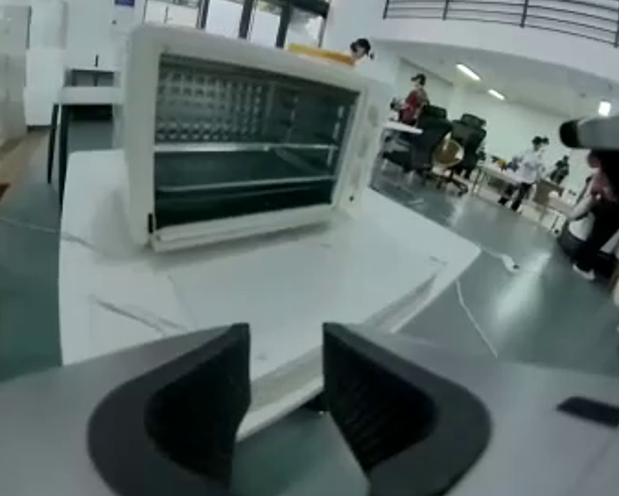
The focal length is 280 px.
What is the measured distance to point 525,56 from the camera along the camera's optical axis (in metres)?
3.141

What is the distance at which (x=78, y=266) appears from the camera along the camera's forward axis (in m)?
0.273

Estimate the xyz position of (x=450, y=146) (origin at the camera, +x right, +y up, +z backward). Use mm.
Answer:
(1822, 1225, -3192)

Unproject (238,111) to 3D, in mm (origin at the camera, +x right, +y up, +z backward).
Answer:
(-153, 292, -536)

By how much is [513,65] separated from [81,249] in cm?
605.2

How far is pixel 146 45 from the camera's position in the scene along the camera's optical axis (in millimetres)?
191

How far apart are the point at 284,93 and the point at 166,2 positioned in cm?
456.1

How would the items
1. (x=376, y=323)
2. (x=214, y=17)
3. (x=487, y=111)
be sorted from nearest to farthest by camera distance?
(x=376, y=323)
(x=214, y=17)
(x=487, y=111)

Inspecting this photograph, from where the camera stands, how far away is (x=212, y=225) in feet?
1.204

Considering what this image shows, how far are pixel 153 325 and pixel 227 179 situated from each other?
234 millimetres

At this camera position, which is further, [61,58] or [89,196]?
[61,58]

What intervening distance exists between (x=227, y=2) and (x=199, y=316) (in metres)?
5.326

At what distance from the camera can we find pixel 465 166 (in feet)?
11.971

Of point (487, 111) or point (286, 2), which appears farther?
point (487, 111)

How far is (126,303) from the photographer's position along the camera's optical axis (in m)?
0.261

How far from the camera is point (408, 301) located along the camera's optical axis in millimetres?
363

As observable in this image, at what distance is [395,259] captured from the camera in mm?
461

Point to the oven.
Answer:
(245, 155)
